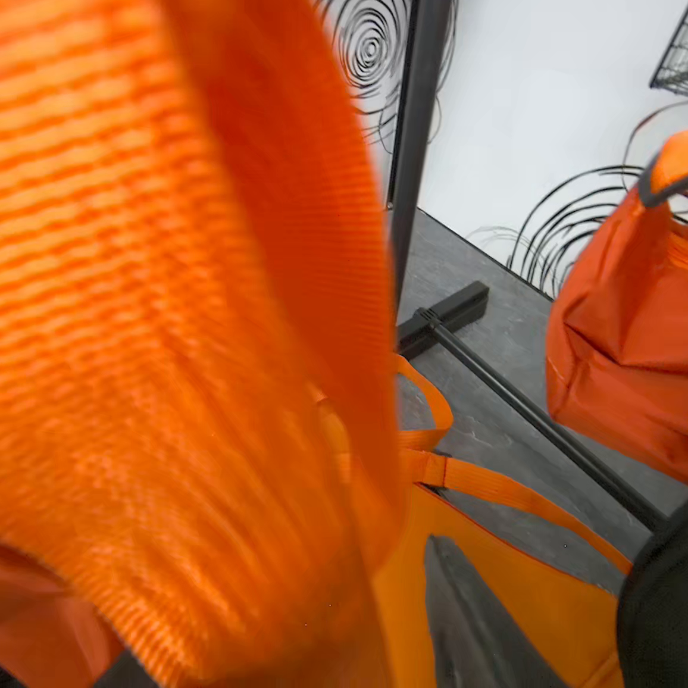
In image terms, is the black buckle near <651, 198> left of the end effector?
Nope.
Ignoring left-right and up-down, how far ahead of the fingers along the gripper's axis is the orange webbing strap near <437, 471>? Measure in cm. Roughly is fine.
Approx. 22 centimetres.
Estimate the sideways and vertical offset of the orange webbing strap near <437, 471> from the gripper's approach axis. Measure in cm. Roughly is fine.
10 centimetres right, 19 centimetres down.
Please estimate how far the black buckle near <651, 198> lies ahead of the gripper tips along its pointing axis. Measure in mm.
Approx. 113 millimetres.
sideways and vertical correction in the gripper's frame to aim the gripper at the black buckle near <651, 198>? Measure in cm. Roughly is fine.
14 centimetres right, 6 centimetres up.
